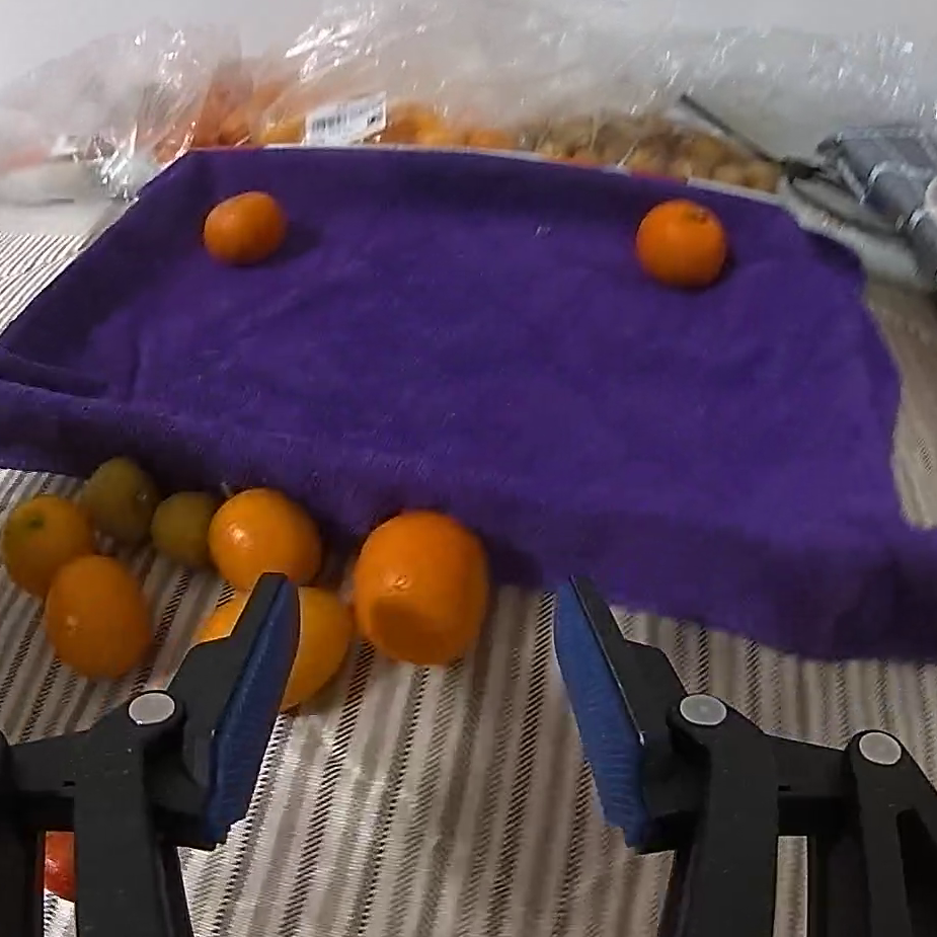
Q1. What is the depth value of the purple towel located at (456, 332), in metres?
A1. Estimated at 0.248 m.

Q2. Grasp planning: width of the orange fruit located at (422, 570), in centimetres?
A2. Looks like 3.4 cm.

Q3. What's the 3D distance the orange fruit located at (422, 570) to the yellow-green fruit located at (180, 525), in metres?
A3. Best guess: 0.078 m.

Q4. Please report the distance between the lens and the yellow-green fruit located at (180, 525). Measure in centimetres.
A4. Estimated at 17.4 cm.

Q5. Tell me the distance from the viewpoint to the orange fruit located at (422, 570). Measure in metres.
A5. That's 0.145 m.

